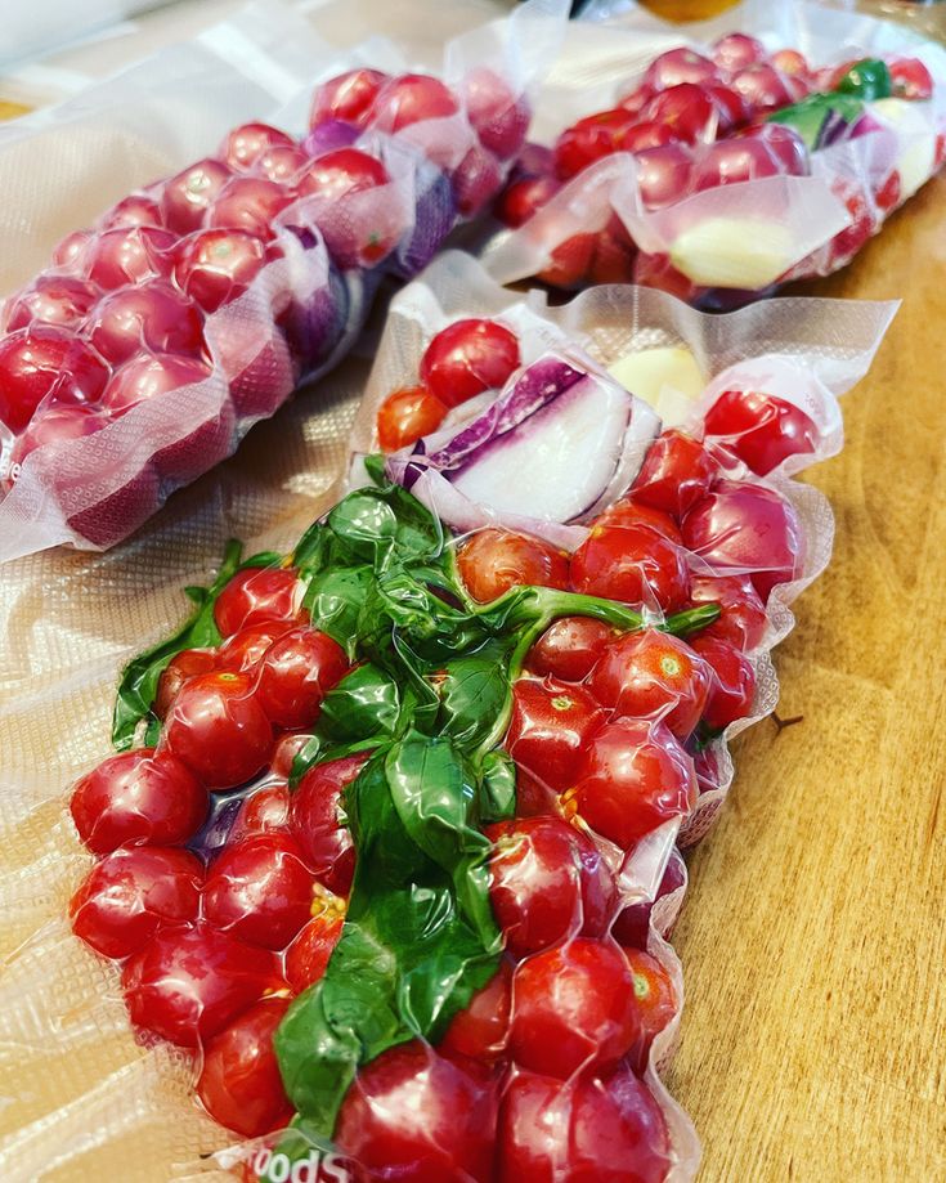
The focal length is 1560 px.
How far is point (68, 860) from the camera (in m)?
0.310
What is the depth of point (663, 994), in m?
0.271
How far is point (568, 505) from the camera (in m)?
0.344
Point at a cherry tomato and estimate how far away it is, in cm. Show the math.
Position in the image: (194, 982)
Endpoints: (125, 999), (278, 963)
Span in pixels = sqrt((278 - 125)^2 + (999 - 963)^2) = 157 px
Actual span ≈ 2.7 cm
Depth = focal length * actual span / span in pixels = 1560 * 2.7 / 157 = 26.8 cm
